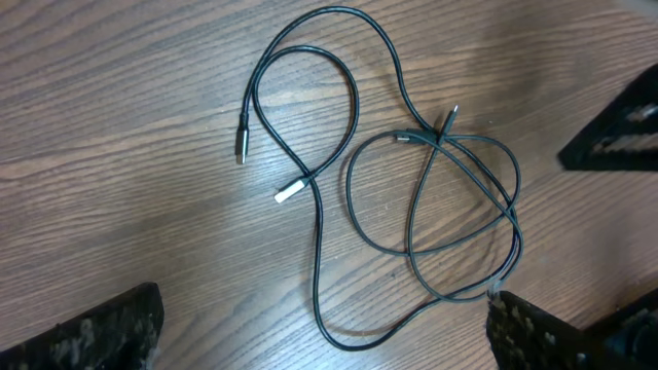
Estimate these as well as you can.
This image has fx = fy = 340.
What distance separates pixel (x=423, y=27) from the camera? Use centimeters. Answer: Around 33.4 cm.
the depth at pixel (x=348, y=319)? Use centimeters. Answer: Around 32.5 cm.
I'd like the distance from the camera to pixel (x=532, y=343). Use centimeters. Answer: Around 7.7 cm.
the camera and pixel (x=585, y=330) more than 100 cm apart? Answer: No.
